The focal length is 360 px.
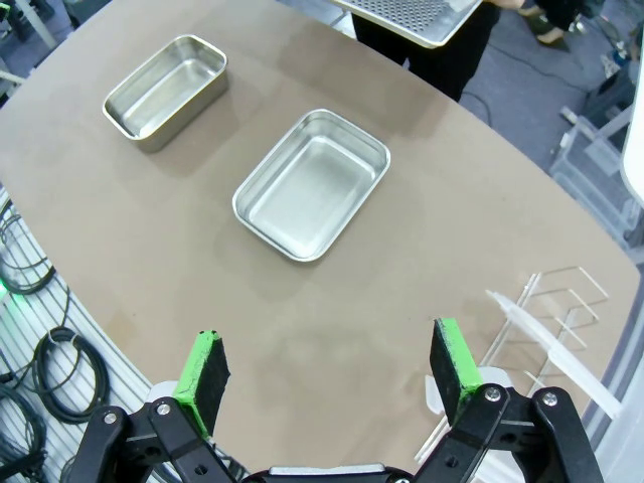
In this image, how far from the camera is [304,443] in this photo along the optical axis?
0.404 m

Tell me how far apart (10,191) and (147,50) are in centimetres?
35.5

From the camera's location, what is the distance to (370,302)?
1.467 feet

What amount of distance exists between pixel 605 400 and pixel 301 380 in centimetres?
34.7

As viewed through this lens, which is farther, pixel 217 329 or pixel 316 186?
pixel 316 186

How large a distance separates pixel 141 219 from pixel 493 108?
1.705 metres

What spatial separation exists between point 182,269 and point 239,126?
218mm

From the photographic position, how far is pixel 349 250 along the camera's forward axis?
462mm

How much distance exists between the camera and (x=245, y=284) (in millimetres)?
448

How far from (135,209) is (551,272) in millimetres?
604

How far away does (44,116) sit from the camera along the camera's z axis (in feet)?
1.667

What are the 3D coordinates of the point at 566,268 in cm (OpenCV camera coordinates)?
(36.5, 2.8, 46.4)

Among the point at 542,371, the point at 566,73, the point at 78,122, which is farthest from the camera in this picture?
the point at 566,73

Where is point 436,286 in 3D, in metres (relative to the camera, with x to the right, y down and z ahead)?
(0.146, 0.047, 0.454)

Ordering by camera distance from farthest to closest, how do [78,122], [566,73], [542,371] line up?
[566,73]
[78,122]
[542,371]

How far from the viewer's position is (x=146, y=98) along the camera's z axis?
0.508 meters

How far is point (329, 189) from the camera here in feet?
1.572

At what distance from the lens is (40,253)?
23.19 inches

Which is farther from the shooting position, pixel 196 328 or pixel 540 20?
pixel 540 20

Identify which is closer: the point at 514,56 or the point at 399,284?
the point at 399,284

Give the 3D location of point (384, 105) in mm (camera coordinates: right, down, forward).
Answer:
(94, -216, 515)

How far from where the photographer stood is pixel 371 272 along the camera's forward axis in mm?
456

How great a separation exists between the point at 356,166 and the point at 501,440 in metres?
0.437
